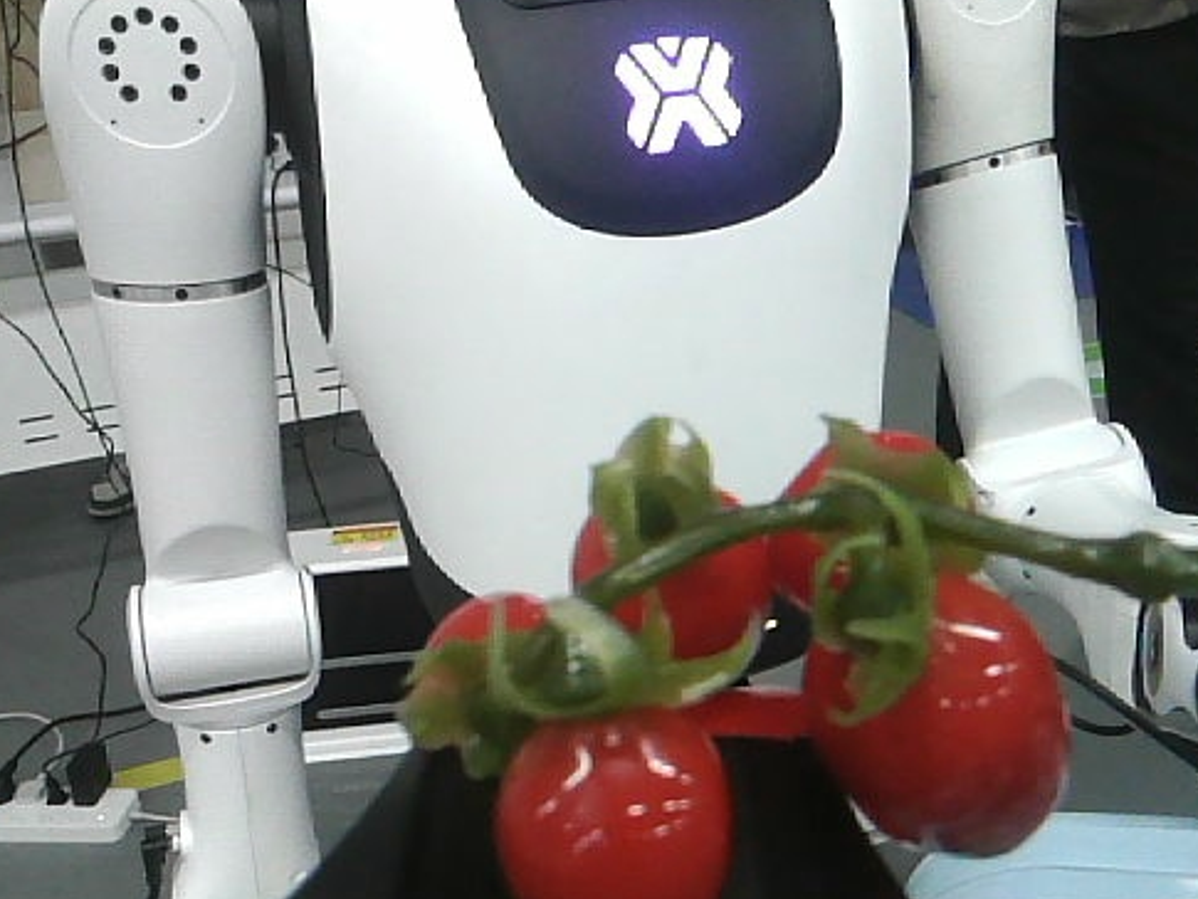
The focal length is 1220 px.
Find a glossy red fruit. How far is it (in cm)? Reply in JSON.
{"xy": [957, 766], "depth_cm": 9.5}
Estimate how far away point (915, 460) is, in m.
0.104
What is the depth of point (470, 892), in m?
0.092
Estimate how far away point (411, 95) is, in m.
0.530
